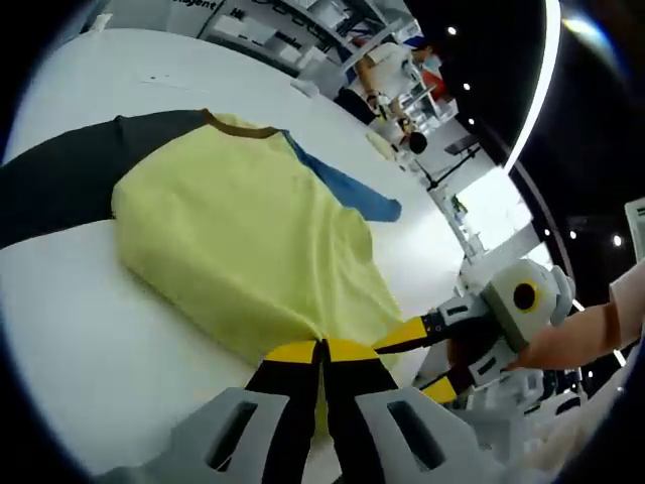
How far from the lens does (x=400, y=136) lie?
1888 mm

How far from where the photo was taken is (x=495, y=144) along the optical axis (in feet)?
12.035

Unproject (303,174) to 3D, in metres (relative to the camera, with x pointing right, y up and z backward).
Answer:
(-0.035, 0.102, -0.315)

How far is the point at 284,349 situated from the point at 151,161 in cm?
20.5

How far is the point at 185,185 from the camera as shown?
165mm

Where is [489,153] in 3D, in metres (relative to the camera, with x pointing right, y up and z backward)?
(4.419, 2.387, -4.201)

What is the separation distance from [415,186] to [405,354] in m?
1.230

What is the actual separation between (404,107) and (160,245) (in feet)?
12.775

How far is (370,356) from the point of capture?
0.275 ft

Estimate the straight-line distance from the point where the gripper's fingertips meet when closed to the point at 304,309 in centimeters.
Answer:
6.6

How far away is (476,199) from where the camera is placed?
444.3 cm

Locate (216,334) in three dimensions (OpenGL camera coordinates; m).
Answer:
(-0.078, -0.065, -0.126)

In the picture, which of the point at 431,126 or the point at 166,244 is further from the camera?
the point at 431,126

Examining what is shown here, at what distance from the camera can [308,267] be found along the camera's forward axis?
22.2 cm

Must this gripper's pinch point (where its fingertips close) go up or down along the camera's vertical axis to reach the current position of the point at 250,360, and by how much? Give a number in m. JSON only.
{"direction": "down", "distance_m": 0.036}

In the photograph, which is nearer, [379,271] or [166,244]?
[166,244]

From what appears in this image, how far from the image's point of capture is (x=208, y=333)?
4.83 inches

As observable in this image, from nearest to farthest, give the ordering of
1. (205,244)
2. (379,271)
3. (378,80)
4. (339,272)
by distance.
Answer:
1. (205,244)
2. (339,272)
3. (379,271)
4. (378,80)

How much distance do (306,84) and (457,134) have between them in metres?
5.354

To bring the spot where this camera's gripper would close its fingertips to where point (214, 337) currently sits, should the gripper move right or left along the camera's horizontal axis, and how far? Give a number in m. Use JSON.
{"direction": "left", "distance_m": 0.077}

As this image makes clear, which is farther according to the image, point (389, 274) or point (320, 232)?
point (389, 274)

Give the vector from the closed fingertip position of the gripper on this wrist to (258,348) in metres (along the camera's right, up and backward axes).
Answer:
(-0.047, -0.027, -0.012)

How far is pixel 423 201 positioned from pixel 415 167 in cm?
75.4

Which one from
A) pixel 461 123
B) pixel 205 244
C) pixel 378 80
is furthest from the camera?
pixel 461 123

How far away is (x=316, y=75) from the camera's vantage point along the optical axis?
5.387ft

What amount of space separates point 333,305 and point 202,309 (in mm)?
133

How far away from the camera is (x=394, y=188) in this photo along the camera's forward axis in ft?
2.464
